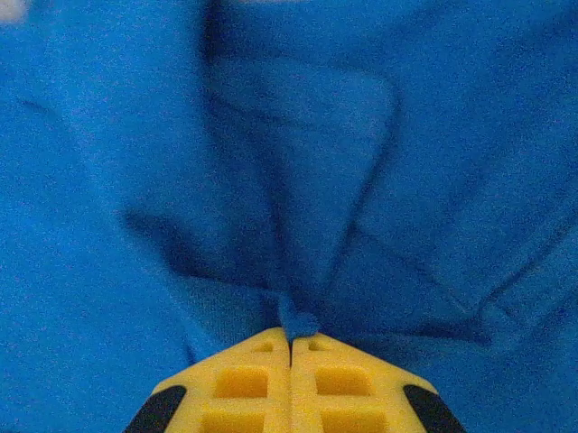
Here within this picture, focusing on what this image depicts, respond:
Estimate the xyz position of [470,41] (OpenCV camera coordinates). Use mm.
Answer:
(52, -50, 102)

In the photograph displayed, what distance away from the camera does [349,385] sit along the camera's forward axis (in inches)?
2.85

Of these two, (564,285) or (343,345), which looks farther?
(564,285)

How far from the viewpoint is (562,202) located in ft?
0.330

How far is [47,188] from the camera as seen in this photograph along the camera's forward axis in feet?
0.445

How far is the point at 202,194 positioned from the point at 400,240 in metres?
0.066

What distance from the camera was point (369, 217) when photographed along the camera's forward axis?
0.113 metres

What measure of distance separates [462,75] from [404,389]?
8.9cm

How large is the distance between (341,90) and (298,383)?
8.4 centimetres

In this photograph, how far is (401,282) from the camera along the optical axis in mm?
114

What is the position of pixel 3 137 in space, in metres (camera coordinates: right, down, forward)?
(-0.111, -0.029, 0.134)

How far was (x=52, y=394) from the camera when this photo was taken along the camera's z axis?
14.6 centimetres

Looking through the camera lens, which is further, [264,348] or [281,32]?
[281,32]

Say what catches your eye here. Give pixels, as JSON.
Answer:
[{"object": "blue cloth", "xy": [296, 317]}]

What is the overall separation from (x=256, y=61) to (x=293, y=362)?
3.62 inches

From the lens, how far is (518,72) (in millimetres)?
102

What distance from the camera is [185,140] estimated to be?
11.5 cm
